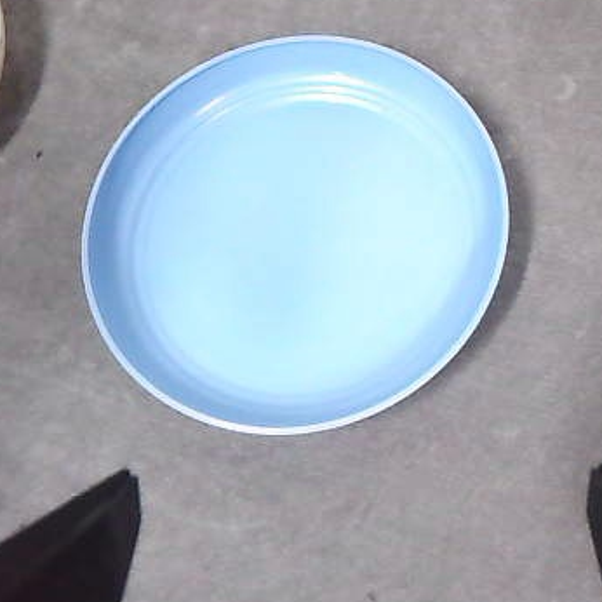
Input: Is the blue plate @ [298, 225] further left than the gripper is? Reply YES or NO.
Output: YES
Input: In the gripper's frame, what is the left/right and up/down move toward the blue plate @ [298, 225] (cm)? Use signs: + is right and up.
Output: [-3.2, -3.0]
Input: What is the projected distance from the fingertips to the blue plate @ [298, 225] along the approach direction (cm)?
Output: 26.6
